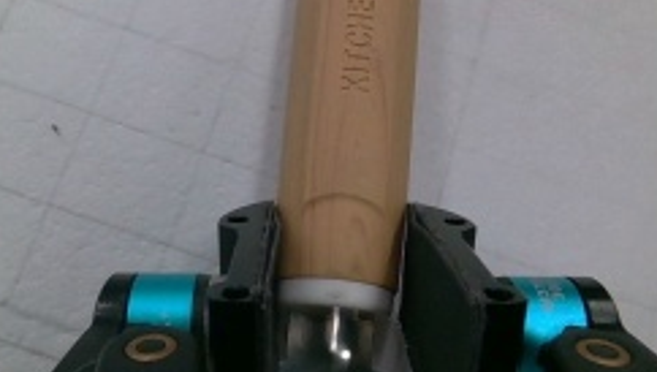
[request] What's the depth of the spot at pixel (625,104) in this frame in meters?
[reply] Approximately 0.133 metres.
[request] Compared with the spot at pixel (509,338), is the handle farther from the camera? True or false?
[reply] True.
